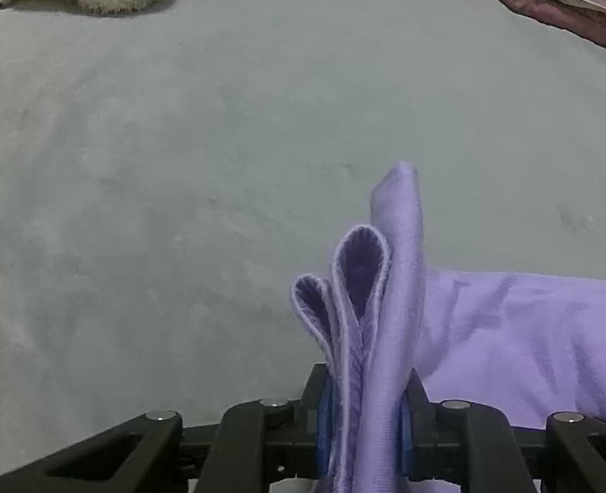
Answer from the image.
The range from the camera to the spot at pixel (23, 271) is 8.3 inches.
The spot at pixel (273, 314) appears at a camera distance of 9.0 inches.
The spot at pixel (362, 254) lies at roughly 5.6 inches from the camera.
Of the pair the spot at pixel (372, 54) and the spot at pixel (155, 486), the one farther out is the spot at pixel (372, 54).
The camera is separated from the spot at pixel (402, 343) by 5.0 inches.
By my estimate, the spot at pixel (157, 177) is 10.8 inches from the camera.
